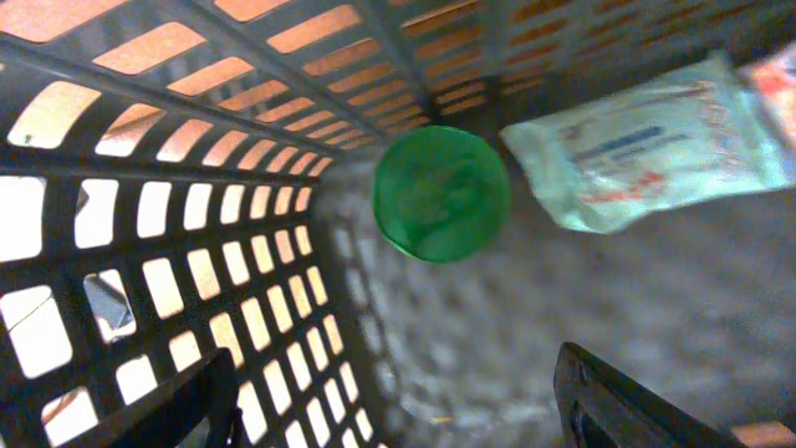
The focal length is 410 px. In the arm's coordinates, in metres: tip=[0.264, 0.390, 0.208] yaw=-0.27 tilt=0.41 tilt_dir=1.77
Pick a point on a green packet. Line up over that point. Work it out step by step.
Green packet: pixel (667, 147)
Where the gripper would land: (450, 248)
Error right in the picture ≈ 0.122 m
Error up in the picture ≈ 0.066 m
Picture right, in the arm's axes = (cos(yaw), sin(yaw)) = (cos(-0.27), sin(-0.27)) = (0.964, -0.267)
Picture up, in the arm's axes = (-sin(yaw), cos(yaw)) = (0.267, 0.964)
Move = error right · picture right + error up · picture up = 0.122 · (0.964, -0.267) + 0.066 · (0.267, 0.964) = (0.135, 0.031) m
Target = tip + move = (0.264, 0.390) + (0.135, 0.031) = (0.399, 0.421) m
Length of the move = √(0.135² + 0.031²) = 0.139 m
Lined up before the move (within 0.02 m)? 0.139 ≥ 0.02, so no
